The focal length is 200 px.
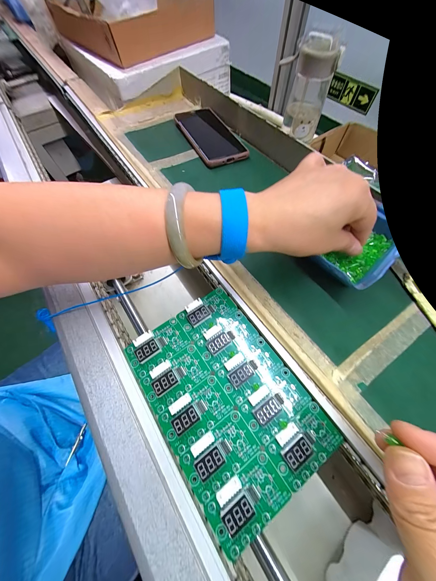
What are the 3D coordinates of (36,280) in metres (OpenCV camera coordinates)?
(-0.147, -0.008, 0.165)

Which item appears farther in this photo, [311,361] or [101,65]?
[101,65]

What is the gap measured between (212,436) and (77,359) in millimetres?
145

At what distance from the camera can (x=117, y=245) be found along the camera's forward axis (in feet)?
0.53

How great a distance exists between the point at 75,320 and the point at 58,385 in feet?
0.66

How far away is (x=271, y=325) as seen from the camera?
0.21 metres

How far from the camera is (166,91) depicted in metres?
0.44

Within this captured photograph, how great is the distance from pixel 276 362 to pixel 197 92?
0.53 metres

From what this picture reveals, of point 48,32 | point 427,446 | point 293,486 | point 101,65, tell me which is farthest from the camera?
point 48,32

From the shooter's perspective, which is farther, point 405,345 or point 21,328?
point 21,328

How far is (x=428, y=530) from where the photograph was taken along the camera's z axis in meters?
0.09

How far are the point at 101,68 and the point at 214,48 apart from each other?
0.911 feet

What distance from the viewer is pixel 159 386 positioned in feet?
0.62

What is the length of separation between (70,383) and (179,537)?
11.54 inches

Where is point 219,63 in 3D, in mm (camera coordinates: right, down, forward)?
(3, -519, 466)

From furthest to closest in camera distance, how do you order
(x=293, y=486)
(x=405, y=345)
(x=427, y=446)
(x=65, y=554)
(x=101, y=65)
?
1. (x=101, y=65)
2. (x=65, y=554)
3. (x=405, y=345)
4. (x=293, y=486)
5. (x=427, y=446)

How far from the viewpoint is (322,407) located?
18.5cm

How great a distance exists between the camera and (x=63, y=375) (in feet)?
1.15

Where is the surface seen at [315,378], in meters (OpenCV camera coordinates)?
(0.090, 0.080, 0.187)

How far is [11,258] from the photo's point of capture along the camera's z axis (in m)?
0.15

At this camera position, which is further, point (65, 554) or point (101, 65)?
point (101, 65)

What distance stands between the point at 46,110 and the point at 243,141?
0.87m

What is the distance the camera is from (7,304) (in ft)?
1.32
